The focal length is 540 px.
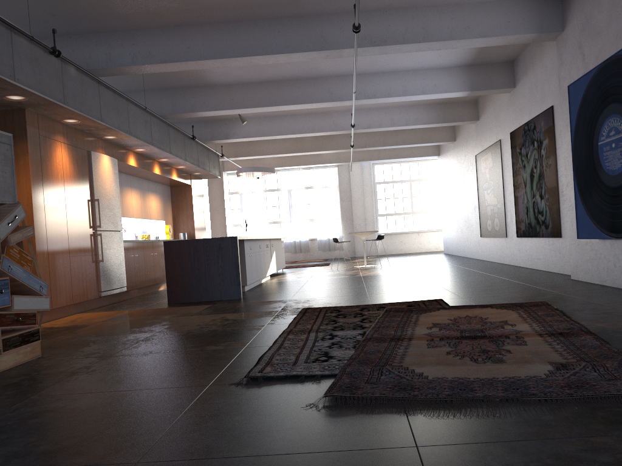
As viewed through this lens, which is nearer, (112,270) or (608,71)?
(608,71)

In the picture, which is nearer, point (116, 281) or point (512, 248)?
point (116, 281)

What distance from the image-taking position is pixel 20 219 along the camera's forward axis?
4379mm

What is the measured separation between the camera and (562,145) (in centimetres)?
775

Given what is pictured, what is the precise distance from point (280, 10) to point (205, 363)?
5310mm

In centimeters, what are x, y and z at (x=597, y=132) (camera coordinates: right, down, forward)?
(326, -139, 665)

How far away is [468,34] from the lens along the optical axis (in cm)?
750

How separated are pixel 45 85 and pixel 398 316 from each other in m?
4.90

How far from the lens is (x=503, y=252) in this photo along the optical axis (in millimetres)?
11922

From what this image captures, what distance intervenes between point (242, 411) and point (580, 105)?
6.31m

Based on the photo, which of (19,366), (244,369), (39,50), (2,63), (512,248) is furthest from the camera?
(512,248)

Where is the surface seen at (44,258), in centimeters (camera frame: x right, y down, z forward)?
(-372, 17, 691)

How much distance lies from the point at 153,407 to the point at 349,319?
267 centimetres

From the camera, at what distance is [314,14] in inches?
296

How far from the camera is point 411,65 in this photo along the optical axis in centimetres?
1013

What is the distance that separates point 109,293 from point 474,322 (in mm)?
6234

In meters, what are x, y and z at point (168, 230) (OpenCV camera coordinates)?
(-3.91, -0.34, 12.73)

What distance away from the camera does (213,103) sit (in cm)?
1051

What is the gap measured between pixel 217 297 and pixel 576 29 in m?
6.26

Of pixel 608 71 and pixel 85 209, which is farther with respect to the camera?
pixel 85 209

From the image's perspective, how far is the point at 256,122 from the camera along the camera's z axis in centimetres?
1341

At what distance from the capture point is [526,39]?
7.68 meters

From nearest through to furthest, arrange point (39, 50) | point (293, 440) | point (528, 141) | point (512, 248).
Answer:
point (293, 440), point (39, 50), point (528, 141), point (512, 248)
